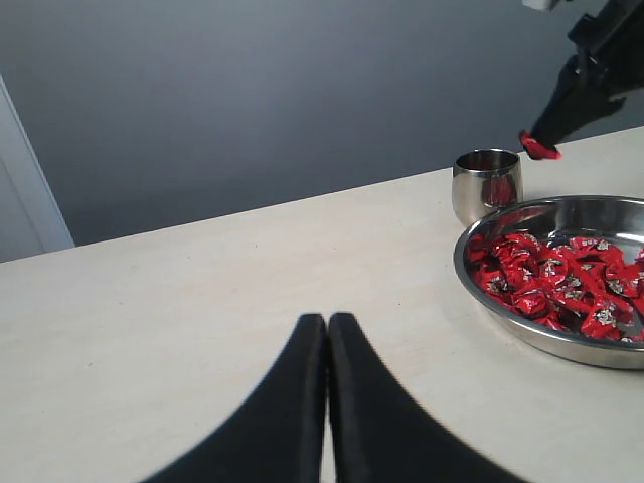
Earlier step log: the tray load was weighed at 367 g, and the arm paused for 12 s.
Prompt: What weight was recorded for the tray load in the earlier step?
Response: The tray load was recorded at 367 g.

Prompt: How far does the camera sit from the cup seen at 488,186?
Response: Roughly 21.9 inches from the viewpoint.

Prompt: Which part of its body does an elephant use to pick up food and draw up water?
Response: An elephant uses its trunk to pick up food and draw up water.

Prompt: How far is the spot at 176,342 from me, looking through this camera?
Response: Roughly 18.8 inches from the viewpoint.

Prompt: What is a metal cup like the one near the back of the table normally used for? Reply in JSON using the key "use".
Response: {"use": "holding drinks"}

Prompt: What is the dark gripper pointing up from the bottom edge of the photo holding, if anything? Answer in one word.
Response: Nothing

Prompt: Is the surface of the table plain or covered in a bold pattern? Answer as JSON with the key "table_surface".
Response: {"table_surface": "plain"}

